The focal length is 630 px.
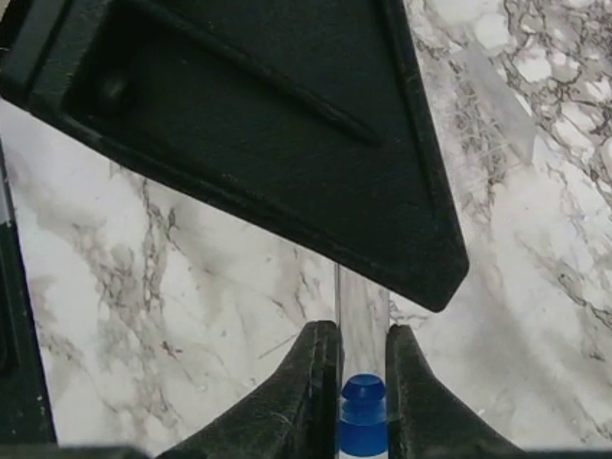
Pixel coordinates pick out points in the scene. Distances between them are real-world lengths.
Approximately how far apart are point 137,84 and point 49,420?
0.32 meters

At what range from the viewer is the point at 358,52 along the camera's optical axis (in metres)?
0.11

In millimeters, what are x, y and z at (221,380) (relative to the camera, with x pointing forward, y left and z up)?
(357, 46, -85)

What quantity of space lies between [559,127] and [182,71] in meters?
0.32

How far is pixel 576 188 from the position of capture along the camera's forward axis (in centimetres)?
35.6

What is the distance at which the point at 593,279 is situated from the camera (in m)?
0.33

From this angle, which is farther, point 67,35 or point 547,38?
point 547,38

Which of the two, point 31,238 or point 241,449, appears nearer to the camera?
point 241,449

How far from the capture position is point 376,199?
0.12 m

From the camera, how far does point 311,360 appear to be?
4.57 inches

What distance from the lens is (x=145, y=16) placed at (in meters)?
0.10

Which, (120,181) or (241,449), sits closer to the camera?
(241,449)

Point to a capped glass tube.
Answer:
[355, 298]

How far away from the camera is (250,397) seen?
0.328ft

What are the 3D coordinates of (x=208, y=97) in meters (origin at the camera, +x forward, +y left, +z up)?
(0.113, 0.017, 0.023)

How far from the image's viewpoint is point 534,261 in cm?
34.1

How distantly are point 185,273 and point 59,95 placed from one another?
302mm
